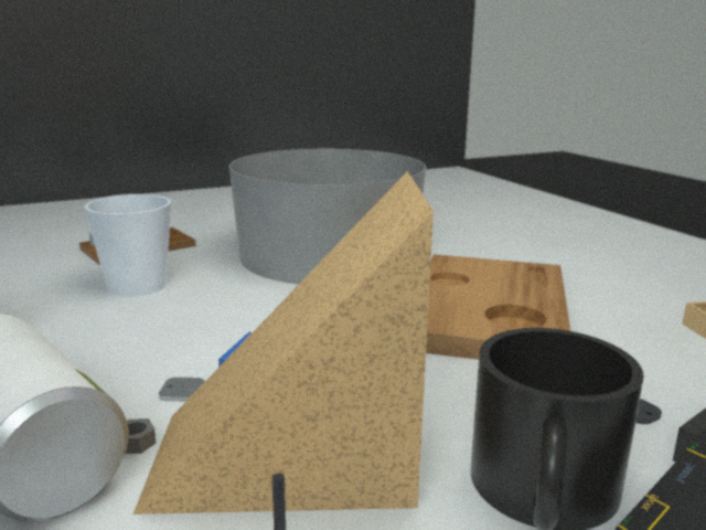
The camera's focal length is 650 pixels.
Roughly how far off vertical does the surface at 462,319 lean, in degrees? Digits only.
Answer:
90
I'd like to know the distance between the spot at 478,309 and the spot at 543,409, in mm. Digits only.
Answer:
226
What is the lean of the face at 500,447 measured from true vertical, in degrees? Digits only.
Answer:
0
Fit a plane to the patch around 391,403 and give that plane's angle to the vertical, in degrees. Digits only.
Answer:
0
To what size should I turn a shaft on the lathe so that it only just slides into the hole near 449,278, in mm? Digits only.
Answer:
35
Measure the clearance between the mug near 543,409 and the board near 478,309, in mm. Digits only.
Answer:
90
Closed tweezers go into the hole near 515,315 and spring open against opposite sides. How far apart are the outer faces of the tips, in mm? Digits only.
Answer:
46
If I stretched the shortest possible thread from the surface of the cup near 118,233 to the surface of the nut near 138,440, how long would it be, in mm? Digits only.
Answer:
216
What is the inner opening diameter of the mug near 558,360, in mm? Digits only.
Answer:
67
